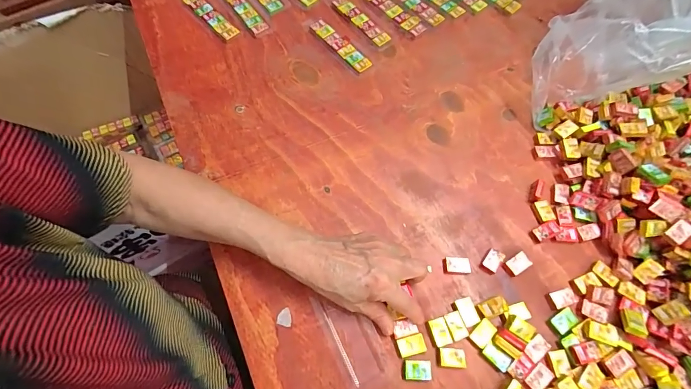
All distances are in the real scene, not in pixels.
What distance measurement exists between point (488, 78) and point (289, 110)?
0.943ft

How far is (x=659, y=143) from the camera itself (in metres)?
0.418

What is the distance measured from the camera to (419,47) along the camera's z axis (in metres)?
0.513

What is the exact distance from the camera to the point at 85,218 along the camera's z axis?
0.275 m

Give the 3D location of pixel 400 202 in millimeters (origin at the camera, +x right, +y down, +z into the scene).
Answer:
(66, 9, 415)

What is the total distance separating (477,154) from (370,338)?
0.850 ft

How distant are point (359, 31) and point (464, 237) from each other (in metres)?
0.339

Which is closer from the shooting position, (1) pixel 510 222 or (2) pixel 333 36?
(1) pixel 510 222

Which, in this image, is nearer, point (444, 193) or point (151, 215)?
point (151, 215)

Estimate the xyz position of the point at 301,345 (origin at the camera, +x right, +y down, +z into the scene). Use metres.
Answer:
(-0.044, 0.151, 0.353)

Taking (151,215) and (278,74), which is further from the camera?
(278,74)

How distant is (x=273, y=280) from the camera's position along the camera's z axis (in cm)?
37.7

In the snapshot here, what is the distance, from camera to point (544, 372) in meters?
0.341

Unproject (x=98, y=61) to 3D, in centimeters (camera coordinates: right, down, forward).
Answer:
(-51.0, -27.6, 69.5)

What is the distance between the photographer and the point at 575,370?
0.341m

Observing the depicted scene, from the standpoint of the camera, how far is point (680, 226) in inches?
14.49

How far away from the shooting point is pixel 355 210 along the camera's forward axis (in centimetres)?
40.8

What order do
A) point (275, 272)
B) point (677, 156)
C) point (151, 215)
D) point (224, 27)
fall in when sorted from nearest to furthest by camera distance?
point (151, 215), point (275, 272), point (677, 156), point (224, 27)

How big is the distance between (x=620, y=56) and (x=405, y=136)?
12.08 inches

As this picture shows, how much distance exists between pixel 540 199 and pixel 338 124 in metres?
0.265

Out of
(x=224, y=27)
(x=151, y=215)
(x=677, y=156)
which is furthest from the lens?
(x=224, y=27)

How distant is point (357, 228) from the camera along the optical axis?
400mm

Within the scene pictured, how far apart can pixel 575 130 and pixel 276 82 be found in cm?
39.8
